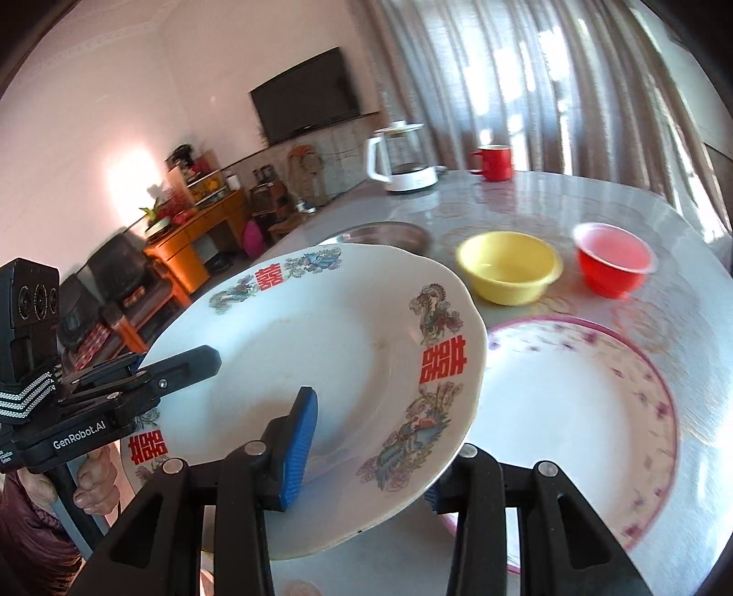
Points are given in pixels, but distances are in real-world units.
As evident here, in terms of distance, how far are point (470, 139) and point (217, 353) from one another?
190.2 cm

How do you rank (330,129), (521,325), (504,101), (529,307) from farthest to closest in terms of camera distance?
(330,129) → (504,101) → (529,307) → (521,325)

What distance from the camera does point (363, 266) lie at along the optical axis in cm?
16.8

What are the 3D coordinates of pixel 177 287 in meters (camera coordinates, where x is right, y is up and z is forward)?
(-1.684, 0.301, 2.192)

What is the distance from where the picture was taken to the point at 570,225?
36.1cm

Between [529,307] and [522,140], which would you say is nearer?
[529,307]

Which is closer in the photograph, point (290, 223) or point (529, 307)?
point (529, 307)

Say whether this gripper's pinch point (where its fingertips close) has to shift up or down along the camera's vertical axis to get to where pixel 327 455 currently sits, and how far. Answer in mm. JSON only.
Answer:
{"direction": "down", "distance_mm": 22}

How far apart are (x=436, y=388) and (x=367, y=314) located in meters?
0.071

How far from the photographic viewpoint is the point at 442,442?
0.073 metres

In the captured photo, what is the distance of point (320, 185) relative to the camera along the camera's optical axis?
2.165 meters

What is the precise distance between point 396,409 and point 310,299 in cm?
9.8

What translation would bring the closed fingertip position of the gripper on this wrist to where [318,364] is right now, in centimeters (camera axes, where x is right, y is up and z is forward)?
(-2.4, 1.2, 2.3)

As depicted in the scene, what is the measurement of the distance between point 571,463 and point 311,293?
20.7cm

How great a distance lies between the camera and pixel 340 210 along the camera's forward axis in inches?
25.91

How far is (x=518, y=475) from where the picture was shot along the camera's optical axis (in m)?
0.065

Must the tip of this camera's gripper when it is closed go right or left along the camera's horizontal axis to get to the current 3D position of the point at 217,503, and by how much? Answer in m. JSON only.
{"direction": "left", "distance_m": 0.036}

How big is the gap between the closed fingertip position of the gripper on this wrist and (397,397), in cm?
2.1

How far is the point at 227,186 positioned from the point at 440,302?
330.6cm

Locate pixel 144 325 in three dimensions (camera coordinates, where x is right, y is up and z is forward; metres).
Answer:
(-2.008, -0.050, 2.060)

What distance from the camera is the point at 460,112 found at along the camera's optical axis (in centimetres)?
132.1

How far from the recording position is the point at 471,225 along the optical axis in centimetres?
43.0

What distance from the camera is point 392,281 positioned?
0.504 feet

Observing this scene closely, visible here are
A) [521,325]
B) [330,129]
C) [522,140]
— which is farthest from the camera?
[330,129]

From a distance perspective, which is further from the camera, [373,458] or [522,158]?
[522,158]

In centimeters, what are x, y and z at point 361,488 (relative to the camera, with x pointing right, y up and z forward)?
(0.0, -5.1, 7.5)

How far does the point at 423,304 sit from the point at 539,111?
6.074 feet
